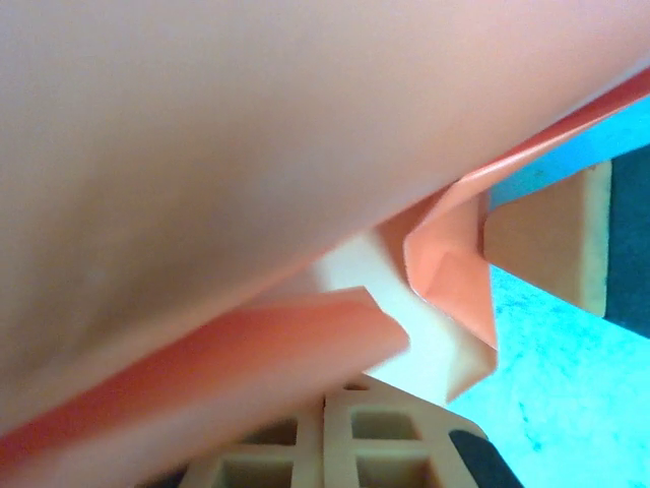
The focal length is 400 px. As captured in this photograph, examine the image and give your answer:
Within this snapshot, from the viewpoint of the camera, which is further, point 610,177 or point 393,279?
point 393,279

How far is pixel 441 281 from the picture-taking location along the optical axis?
11.7cm

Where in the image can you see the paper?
[306,151]

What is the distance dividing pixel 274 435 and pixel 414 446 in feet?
0.08

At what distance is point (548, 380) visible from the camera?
0.13 metres

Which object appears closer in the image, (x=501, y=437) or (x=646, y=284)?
(x=646, y=284)

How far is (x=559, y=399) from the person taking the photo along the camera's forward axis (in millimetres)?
133

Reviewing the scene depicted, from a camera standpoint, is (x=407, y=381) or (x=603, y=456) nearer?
(x=407, y=381)

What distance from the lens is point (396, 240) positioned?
0.379ft

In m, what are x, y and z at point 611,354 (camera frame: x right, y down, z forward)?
(0.107, 0.042, 0.144)

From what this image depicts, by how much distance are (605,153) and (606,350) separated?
0.07 meters

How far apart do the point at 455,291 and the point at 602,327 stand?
0.231 ft

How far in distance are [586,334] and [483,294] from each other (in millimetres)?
51

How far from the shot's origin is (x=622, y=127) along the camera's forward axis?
157 millimetres

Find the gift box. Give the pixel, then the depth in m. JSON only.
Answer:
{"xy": [432, 340], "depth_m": 0.117}

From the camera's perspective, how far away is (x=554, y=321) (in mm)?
136

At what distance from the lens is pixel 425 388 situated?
0.11 m

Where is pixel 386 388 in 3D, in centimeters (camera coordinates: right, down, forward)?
(1.3, 3.0, 7.9)

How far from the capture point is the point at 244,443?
6.7 centimetres
